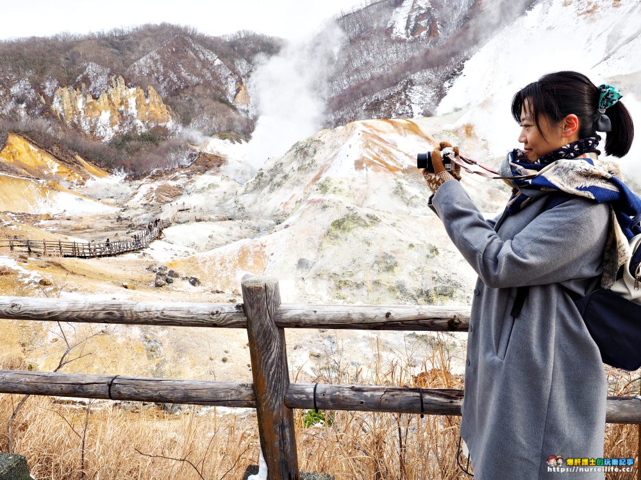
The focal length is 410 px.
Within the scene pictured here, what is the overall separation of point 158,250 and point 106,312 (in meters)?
16.4

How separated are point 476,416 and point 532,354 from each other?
401mm

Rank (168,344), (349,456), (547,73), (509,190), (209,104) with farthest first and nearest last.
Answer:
(209,104)
(509,190)
(168,344)
(349,456)
(547,73)

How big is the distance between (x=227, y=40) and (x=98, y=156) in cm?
4376

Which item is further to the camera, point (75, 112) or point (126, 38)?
point (126, 38)

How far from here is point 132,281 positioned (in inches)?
495

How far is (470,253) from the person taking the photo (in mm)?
1312

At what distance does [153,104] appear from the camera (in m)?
56.2

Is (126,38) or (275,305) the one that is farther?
(126,38)

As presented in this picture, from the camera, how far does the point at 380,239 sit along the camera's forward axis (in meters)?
12.8

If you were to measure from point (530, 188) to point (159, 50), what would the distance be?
76.9 meters

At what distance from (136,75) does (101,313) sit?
6792cm

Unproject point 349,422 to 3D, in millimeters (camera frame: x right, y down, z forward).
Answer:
(171, 1095, 2455)

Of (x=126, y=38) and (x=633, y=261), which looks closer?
(x=633, y=261)

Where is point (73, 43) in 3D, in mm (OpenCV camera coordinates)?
(-38311, -30559, 63625)

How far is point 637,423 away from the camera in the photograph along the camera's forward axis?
1.88 meters

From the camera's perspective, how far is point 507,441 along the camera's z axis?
4.42 feet

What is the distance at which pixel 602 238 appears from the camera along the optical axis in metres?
1.22

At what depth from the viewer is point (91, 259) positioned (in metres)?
15.3

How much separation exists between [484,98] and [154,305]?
39435 mm

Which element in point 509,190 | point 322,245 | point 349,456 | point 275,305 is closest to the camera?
point 275,305

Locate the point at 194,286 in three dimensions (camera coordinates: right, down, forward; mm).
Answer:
(-4016, 1482, 13086)

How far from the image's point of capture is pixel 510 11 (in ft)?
153
